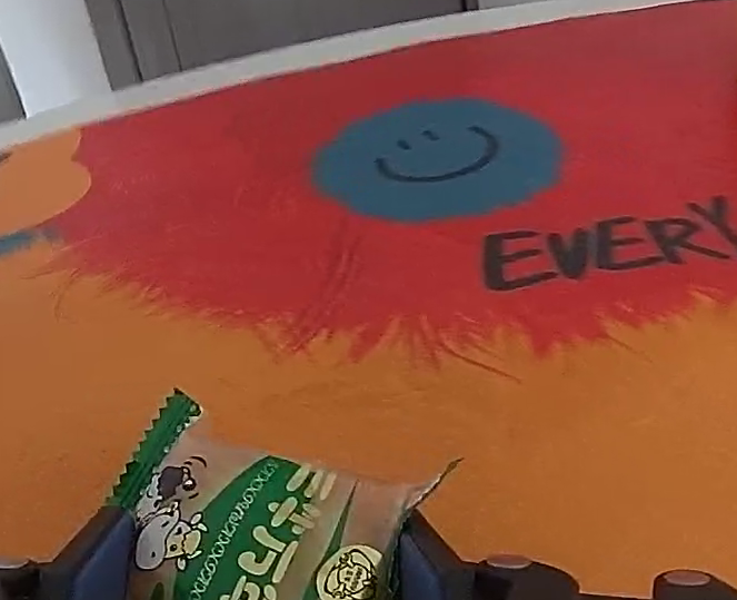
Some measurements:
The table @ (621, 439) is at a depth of 202 millimetres.
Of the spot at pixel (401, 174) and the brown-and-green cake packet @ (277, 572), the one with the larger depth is the spot at pixel (401, 174).
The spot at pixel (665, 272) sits 250 millimetres from the camera.
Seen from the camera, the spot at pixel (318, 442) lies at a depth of 213 millimetres.
